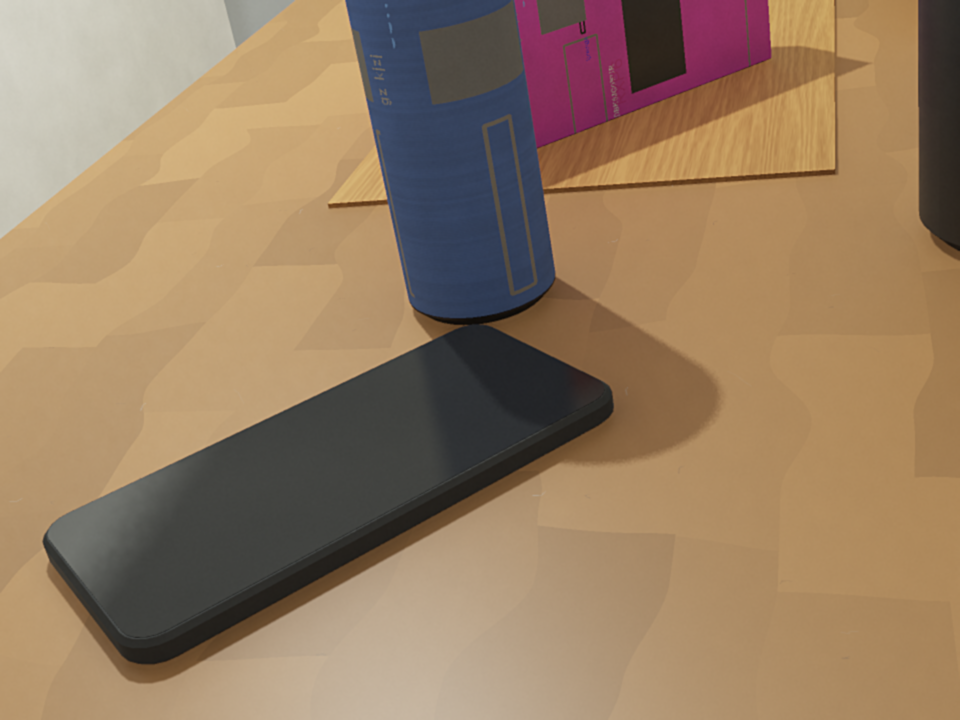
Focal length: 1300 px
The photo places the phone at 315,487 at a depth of three hundred fifty-seven millimetres.
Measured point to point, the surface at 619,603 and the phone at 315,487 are ninety-six millimetres apart.
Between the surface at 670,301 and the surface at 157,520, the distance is one hundred eighty-four millimetres.
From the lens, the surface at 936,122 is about four hundred fifteen millimetres away.
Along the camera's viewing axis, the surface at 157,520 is three hundred fifty-five millimetres out.
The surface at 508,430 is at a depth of three hundred sixty-six millimetres.
